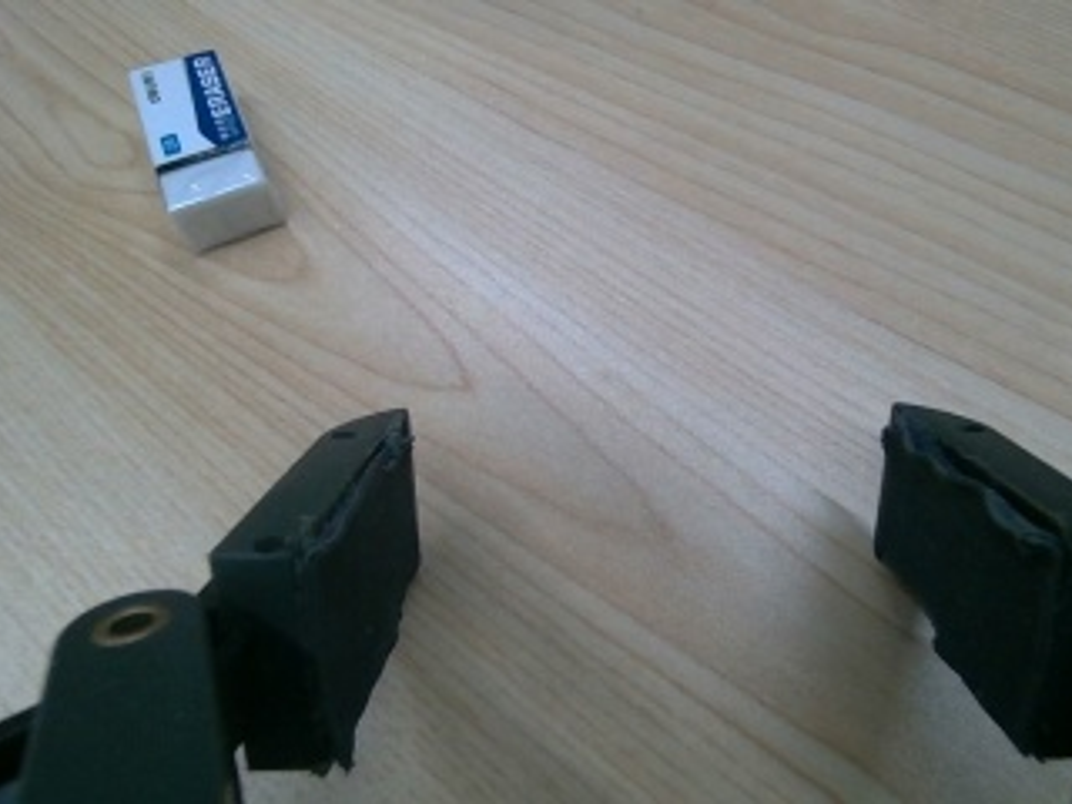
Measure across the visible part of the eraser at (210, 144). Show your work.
Real span ≈ 1.7 cm
Endpoints: (154, 166), (246, 132)
Span in pixels = sqrt((246 - 154)^2 + (166 - 132)^2) = 98 px
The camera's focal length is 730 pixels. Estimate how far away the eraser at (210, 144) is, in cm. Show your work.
Distance = focal length * real span / span in pixels = 730 * 1.7 / 98 = 12.7 cm
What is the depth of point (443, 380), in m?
0.121
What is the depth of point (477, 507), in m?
0.109
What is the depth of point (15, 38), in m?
0.168
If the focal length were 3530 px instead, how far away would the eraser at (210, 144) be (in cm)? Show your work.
Distance = focal length * real span / span in pixels = 3530 * 1.7 / 98 = 61.2 cm
